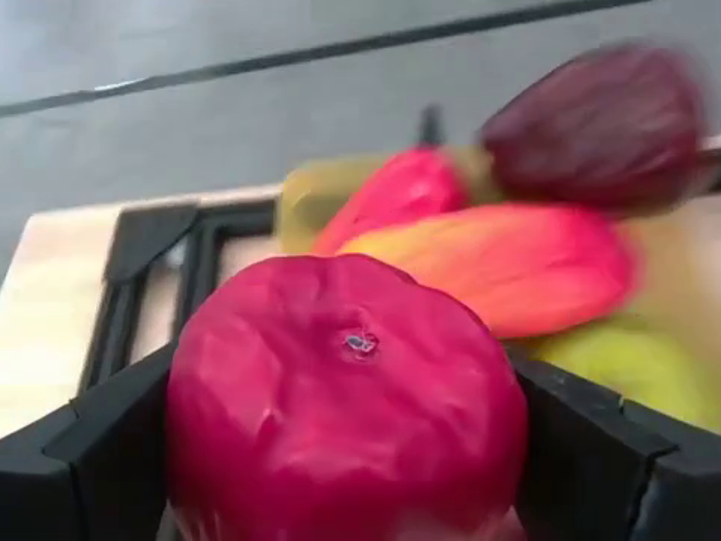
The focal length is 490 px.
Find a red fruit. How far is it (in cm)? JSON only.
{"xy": [349, 408], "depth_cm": 7.4}
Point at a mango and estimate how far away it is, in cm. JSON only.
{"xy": [532, 262], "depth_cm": 18.8}
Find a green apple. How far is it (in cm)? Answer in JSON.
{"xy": [615, 352], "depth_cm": 19.4}
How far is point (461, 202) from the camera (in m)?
0.236
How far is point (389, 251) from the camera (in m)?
0.203
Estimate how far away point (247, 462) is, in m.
0.069
